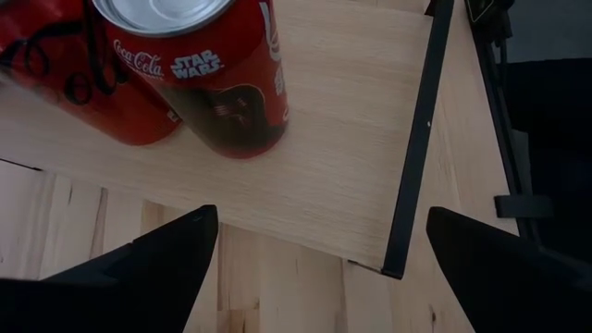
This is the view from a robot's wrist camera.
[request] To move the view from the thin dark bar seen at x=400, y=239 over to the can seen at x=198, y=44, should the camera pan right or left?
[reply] Left.
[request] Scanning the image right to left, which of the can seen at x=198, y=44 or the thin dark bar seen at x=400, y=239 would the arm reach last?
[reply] The can.
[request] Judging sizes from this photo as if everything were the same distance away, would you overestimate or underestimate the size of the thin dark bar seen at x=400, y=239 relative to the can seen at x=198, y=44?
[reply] Underestimate.
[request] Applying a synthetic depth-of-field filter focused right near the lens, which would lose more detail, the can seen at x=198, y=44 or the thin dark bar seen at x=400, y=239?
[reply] The thin dark bar.
